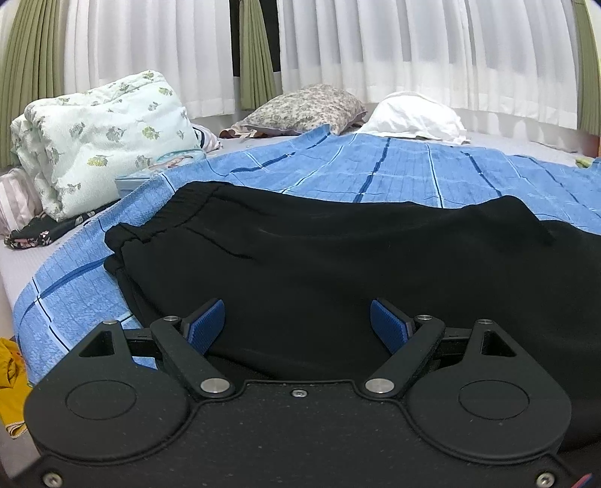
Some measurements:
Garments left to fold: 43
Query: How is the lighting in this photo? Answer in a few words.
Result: Bright and fairly even
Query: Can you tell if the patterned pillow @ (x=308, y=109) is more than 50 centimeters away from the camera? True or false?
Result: True.
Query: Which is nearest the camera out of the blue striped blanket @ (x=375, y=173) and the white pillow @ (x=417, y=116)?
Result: blue striped blanket
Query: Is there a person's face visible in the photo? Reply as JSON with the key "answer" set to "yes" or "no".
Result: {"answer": "no"}
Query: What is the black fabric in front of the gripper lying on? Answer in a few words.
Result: A blue checked cover
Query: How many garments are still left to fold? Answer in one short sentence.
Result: There are 43 garments left to fold.
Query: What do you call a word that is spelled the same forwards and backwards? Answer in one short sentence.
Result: It is called a palindrome.
